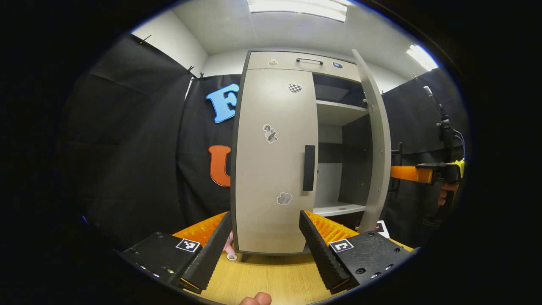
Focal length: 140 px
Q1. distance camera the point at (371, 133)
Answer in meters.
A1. 0.388

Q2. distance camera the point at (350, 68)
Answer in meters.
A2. 0.397

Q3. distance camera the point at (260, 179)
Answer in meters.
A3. 0.377

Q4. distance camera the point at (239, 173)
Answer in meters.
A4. 0.379

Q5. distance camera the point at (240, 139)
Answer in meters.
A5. 0.381

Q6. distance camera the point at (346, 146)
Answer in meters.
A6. 0.615

